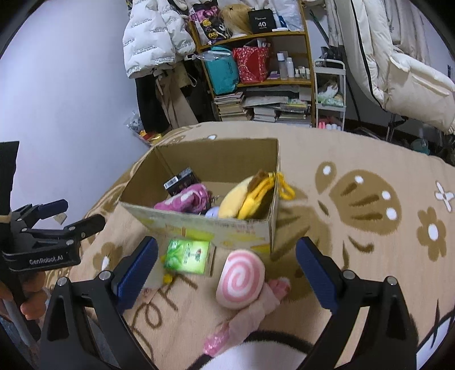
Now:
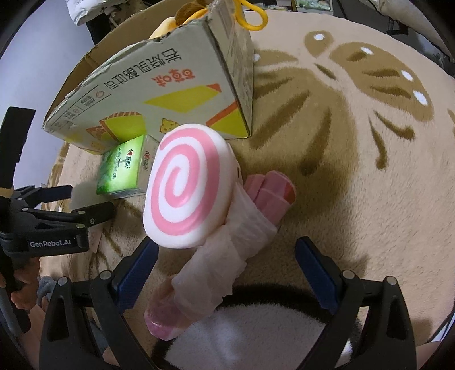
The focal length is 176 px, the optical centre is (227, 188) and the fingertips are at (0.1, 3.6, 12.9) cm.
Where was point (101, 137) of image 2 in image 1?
[173, 230]
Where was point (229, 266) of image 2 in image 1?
[260, 316]
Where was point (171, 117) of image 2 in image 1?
[232, 240]
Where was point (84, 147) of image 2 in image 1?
[148, 226]
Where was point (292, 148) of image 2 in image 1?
[293, 262]
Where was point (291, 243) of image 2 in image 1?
[285, 310]
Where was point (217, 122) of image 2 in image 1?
[256, 248]
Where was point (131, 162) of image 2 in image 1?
[201, 258]
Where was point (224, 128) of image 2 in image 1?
[259, 250]
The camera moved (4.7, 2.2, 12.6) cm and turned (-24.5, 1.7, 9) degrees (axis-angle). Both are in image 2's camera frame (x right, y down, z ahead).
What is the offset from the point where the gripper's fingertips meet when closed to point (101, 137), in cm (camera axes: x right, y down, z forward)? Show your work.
Same point in image 1: (173, 230)
Lens distortion: too large to triangulate
Estimated depth ≈ 15.5 cm
Right of the camera ≈ -14.2 cm
Down from the camera ≈ -5.8 cm
Offset = (right, down, depth) - fingertips = (-14.2, -5.8, 15.5) - (0.1, 3.6, 12.9) = (-14.3, -9.4, 2.6) cm
Between the fingers? no
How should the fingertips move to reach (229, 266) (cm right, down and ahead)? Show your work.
Same point in image 1: (260, 316)
Lens distortion: too large to triangulate
Estimated depth ≈ 7.9 cm
Right of the camera ≈ 0.1 cm
Down from the camera ≈ 3.7 cm
Offset = (right, down, depth) - fingertips = (0.1, 3.7, 7.9) - (0.1, 3.6, 12.9) = (0.0, 0.1, -5.0) cm
Between the fingers? maybe
